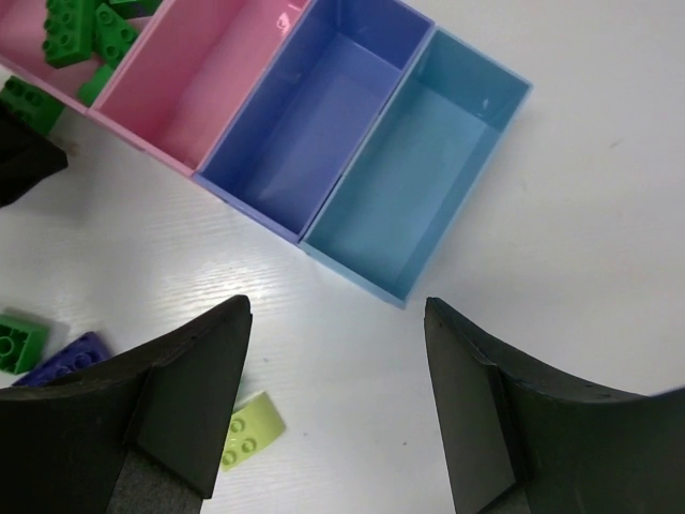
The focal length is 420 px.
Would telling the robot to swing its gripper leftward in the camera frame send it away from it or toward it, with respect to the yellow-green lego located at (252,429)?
toward it
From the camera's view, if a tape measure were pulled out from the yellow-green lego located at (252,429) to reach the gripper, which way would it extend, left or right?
right
